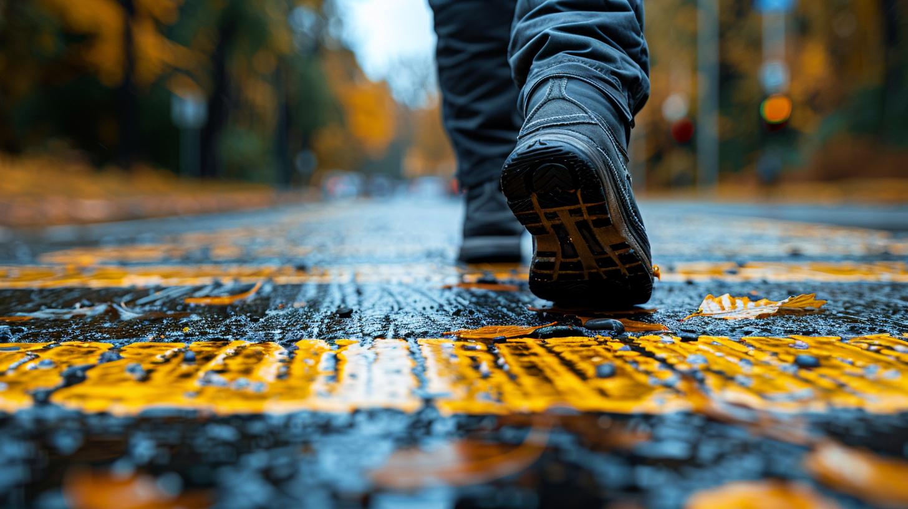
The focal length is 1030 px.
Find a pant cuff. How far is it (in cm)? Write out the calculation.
Position in the image: (590, 77)
Endpoints: (531, 73), (645, 97)
Size in the image = sqrt((645 - 531)**2 + (97 - 73)**2) = 116 px
Real size ~ 11.7 cm
Distance from the camera = focal length * real size / size in the image = 1030 * 11.7 / 116 = 103.9 cm
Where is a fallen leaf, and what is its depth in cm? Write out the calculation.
Position in the image: (458, 463)
Endpoints: (370, 476), (545, 447)
Size in the image = sqrt((545 - 370)**2 + (476 - 447)**2) = 177 px
Real size ~ 10.5 cm
Distance from the camera = focal length * real size / size in the image = 1030 * 10.5 / 177 = 61.1 cm
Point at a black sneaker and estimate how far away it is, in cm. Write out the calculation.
Position in the image: (577, 199)
Endpoints: (554, 79), (601, 304)
Size in the image = sqrt((601 - 554)**2 + (304 - 79)**2) = 230 px
Real size ~ 21.5 cm
Distance from the camera = focal length * real size / size in the image = 1030 * 21.5 / 230 = 96.3 cm
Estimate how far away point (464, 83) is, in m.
1.452
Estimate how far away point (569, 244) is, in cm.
96.4
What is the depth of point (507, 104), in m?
1.429
